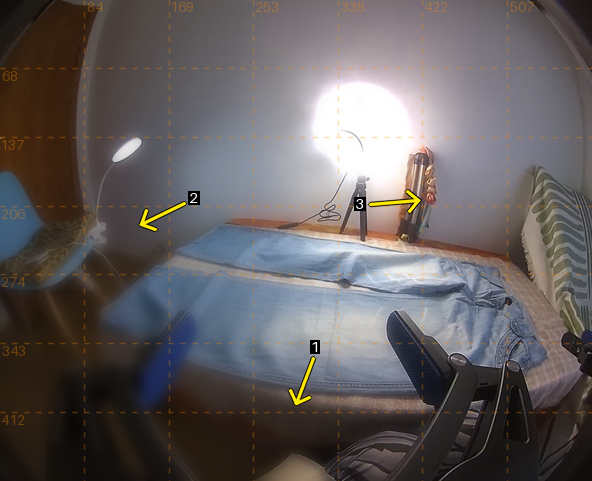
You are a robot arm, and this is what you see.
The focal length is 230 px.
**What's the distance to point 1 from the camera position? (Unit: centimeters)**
Somewhere near 24.1 cm.

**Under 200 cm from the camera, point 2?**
Yep.

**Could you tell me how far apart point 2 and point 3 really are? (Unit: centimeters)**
Around 125.4 cm, point to point.

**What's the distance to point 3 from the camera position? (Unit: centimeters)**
The depth is 61.9 cm.

